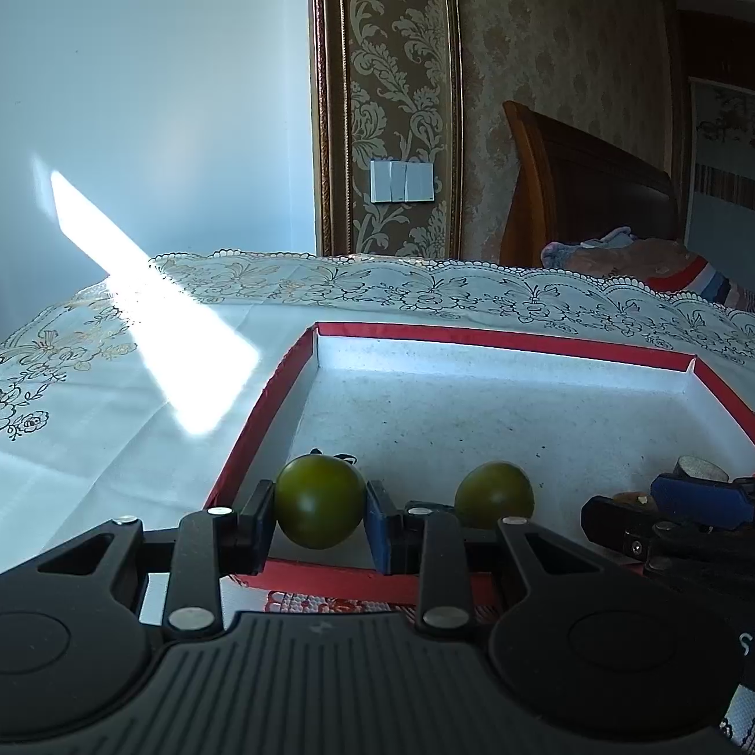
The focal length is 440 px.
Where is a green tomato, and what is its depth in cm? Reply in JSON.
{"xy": [320, 501], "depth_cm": 13.3}
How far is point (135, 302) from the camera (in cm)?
46.1
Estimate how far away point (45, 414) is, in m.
0.26
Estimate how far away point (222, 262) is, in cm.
59.2
